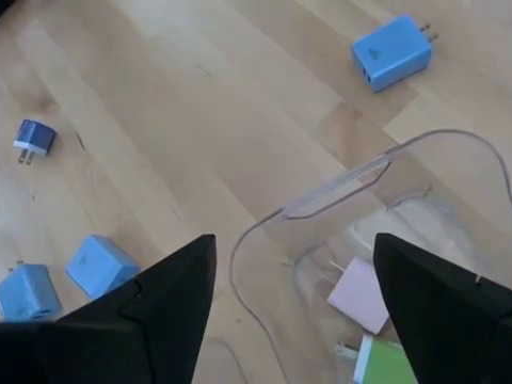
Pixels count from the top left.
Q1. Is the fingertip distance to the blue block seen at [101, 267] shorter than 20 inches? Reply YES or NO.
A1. YES

